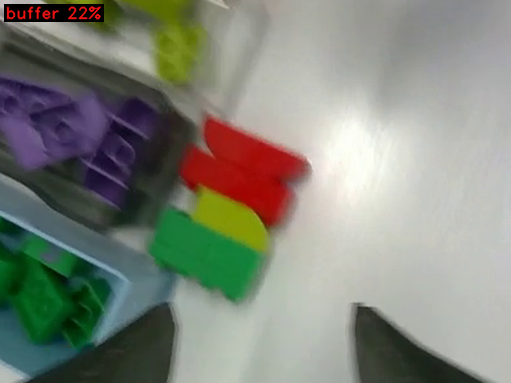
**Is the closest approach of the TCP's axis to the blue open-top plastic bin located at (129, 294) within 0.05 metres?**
No

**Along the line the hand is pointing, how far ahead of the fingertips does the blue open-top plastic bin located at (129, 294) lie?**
Measured along the approach axis, the fingertips are short of the blue open-top plastic bin located at (129, 294) by 0.068 metres.

